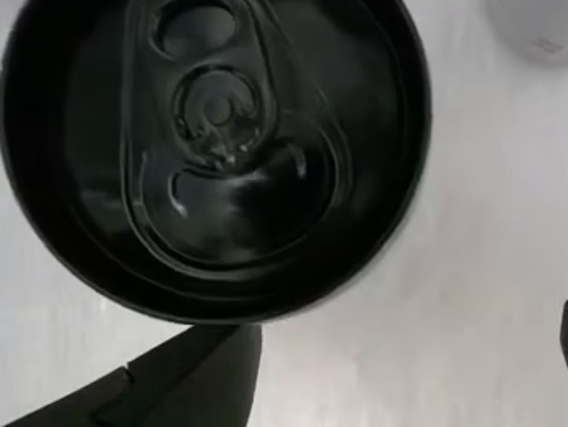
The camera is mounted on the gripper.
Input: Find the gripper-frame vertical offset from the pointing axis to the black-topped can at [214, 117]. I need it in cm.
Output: Up by 4.0 cm.
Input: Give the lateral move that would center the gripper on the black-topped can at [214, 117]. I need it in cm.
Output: Left by 4.1 cm.
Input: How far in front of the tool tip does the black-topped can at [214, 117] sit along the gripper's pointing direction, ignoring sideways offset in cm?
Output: About 1.7 cm.
